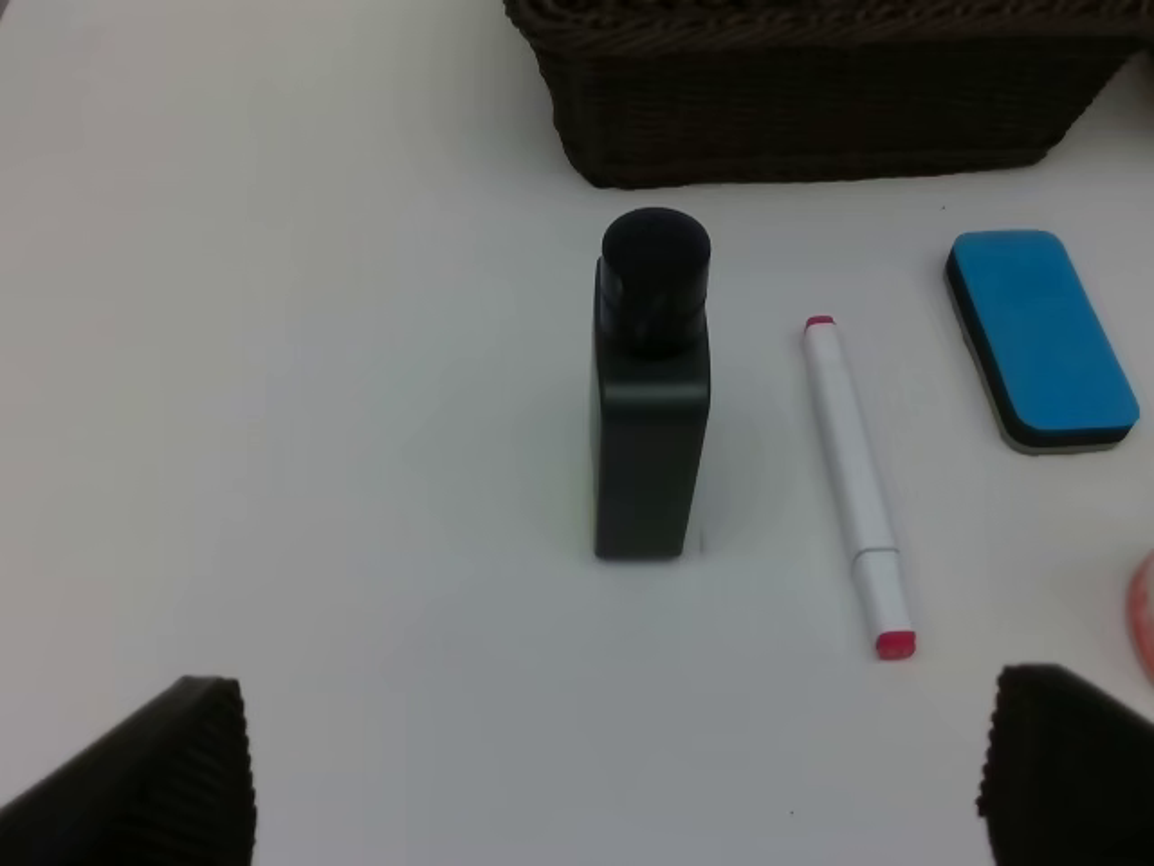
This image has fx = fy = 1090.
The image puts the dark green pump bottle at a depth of 13 inches.
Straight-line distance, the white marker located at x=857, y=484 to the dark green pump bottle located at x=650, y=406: 5 inches.
